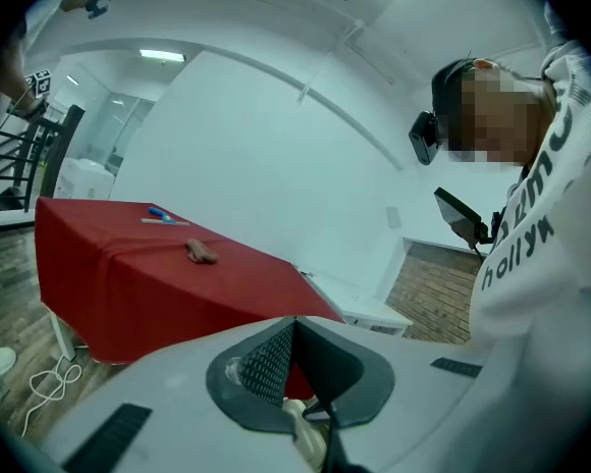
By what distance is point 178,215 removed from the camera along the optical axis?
37.06 inches

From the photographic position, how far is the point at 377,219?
4.717ft

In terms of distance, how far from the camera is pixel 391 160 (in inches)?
55.91

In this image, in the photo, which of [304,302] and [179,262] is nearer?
[179,262]

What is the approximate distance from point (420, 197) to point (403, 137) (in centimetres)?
72.8

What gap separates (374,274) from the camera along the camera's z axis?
1432 millimetres

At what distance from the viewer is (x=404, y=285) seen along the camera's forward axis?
130.4 centimetres

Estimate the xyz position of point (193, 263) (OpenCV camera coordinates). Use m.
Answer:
(-0.323, 0.084, 0.428)

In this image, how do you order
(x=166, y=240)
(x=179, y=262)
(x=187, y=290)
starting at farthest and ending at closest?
(x=166, y=240) → (x=179, y=262) → (x=187, y=290)

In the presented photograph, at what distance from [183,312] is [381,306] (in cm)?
128.6

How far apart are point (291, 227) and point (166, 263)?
0.926 meters

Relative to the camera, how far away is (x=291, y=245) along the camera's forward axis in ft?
3.996

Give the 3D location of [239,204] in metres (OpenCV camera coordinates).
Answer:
(-0.399, -0.234, 1.065)

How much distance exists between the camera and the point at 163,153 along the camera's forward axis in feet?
2.763

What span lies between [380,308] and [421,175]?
1.507 meters

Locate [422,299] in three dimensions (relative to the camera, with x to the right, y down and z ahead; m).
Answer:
(1.130, 0.545, 1.089)

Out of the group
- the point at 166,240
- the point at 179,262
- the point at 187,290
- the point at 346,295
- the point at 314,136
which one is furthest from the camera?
the point at 314,136

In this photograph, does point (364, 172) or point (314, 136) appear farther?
point (364, 172)

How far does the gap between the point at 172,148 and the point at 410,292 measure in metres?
2.321

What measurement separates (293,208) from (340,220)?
43.6 cm

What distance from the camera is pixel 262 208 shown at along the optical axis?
1.115 metres

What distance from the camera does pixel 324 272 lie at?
133.4 cm

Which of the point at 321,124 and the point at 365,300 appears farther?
the point at 321,124
